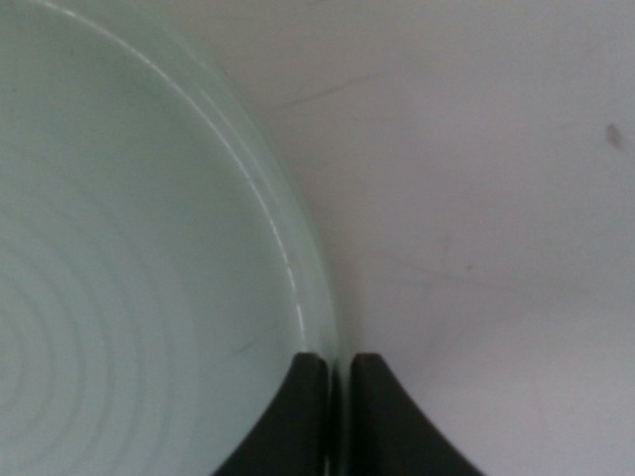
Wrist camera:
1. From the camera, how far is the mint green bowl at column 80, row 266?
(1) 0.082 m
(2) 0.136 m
2
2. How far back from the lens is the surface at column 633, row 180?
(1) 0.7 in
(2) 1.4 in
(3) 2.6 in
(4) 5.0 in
4
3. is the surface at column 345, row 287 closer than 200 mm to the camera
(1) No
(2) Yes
2
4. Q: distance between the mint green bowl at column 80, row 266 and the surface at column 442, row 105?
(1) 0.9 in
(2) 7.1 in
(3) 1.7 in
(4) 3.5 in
4
